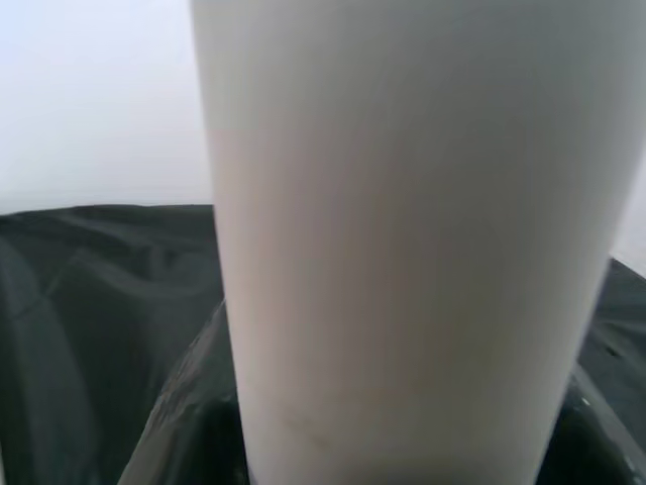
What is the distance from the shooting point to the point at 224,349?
6.6 centimetres

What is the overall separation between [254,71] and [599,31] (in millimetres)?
36

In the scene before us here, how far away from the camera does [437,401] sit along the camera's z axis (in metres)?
0.056

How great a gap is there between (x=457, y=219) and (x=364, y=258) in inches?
0.46

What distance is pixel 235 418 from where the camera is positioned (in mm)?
61

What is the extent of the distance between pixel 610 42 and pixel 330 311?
0.137 ft

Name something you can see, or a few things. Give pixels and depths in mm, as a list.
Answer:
- held leg (414,244): 48 mm

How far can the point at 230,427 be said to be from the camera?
0.061m

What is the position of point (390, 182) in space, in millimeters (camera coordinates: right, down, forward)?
(8, -6, 46)

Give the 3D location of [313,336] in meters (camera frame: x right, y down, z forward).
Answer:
(-0.001, 0.013, 0.054)

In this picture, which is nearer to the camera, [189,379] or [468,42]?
[468,42]

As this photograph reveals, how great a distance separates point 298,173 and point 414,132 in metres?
0.014

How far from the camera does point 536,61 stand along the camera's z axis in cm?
4.2

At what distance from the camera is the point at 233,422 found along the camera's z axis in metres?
0.061

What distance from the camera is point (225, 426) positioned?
60mm

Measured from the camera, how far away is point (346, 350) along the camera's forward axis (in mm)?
53
